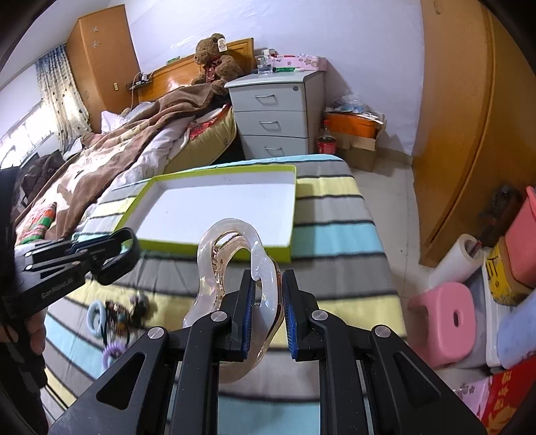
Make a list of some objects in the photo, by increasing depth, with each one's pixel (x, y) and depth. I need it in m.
- brown teddy bear: [219, 69]; 0.862 m
- gray drawer cabinet: [277, 114]; 0.869 m
- cardboard box: [359, 152]; 1.030 m

